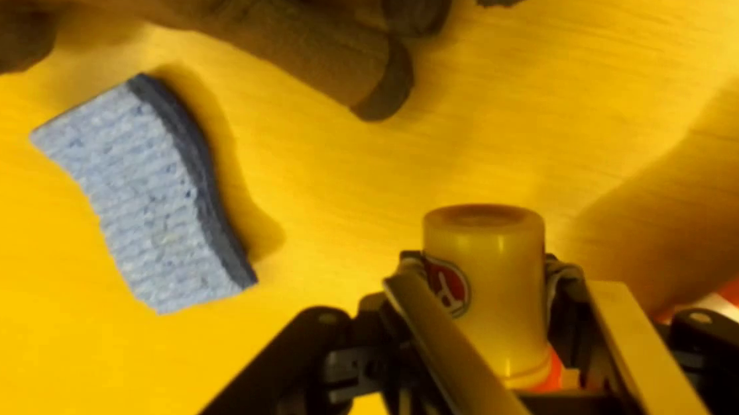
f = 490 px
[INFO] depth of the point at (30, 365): 13.6 in
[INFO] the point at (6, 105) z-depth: 9.7 in
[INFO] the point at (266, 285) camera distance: 10.7 in
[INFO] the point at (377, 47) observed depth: 6.8 in
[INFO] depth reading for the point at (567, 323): 5.6 in
